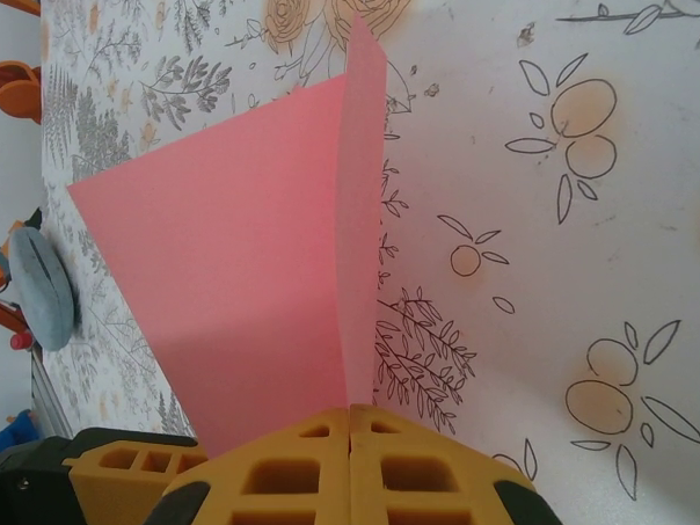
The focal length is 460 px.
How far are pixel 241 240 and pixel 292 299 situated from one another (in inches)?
0.69

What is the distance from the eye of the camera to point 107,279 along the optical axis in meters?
0.34

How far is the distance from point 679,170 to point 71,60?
45.2 centimetres

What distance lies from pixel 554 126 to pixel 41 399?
2.240ft

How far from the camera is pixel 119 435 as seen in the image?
0.507 ft

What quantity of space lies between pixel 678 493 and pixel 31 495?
0.541ft

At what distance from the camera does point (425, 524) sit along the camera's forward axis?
6.0 cm

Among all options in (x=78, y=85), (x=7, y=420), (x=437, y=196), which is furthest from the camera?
(x=7, y=420)

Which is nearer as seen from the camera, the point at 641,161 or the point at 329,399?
the point at 641,161

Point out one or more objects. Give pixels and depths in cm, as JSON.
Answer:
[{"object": "paper", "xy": [241, 253], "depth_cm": 10.3}]

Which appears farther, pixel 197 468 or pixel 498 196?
pixel 498 196

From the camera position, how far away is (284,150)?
0.313ft

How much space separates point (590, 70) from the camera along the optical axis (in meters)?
0.09

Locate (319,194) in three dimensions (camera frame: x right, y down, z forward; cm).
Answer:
(-0.6, -1.4, 9.6)

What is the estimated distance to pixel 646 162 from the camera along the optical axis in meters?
0.09

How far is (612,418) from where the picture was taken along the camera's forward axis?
92mm

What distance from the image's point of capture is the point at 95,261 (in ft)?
1.19

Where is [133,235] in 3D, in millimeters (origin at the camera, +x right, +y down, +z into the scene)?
(-51, -6, 107)
